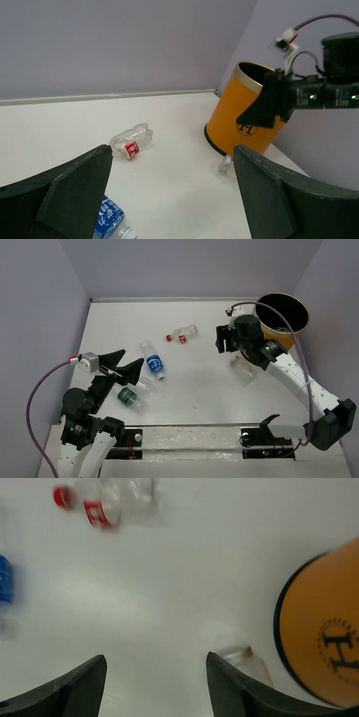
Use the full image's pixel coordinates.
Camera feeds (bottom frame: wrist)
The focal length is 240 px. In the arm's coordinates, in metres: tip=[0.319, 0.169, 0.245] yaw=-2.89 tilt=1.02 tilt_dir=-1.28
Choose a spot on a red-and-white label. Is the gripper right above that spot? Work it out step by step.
Red-and-white label: pixel (94, 512)
Going straight down, the gripper lands at: (170, 659)
Error right in the picture ≈ -0.106 m
Error up in the picture ≈ 0.214 m
Picture right, in the arm's axes = (cos(yaw), sin(yaw)) = (cos(-2.89), sin(-2.89)) = (-0.969, -0.249)
Picture up, in the arm's axes = (-sin(yaw), cos(yaw)) = (0.249, -0.969)
Move = error right × picture right + error up × picture up = -0.106 × (-0.969, -0.249) + 0.214 × (0.249, -0.969) = (0.156, -0.181) m
Target = tip + move = (0.319, 0.169) + (0.156, -0.181) = (0.475, -0.012) m
Distance to move = √(0.156² + (-0.181)²) = 0.239 m
Lined up (within 0.02 m)? 0.239 ≥ 0.02, so no
